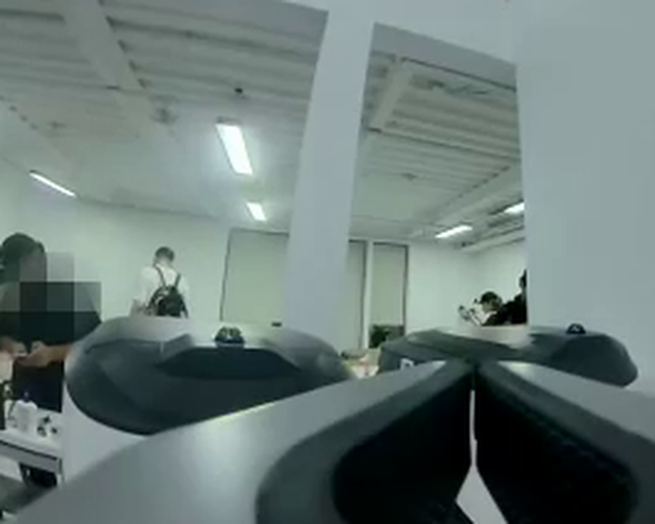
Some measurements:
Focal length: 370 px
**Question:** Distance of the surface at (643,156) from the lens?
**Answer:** 794 mm

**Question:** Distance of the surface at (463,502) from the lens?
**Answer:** 669 mm

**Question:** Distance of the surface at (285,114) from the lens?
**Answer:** 3088 mm

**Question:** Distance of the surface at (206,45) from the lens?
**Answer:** 2283 mm

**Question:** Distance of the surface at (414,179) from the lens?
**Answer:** 4219 mm

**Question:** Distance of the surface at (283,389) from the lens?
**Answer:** 606 mm

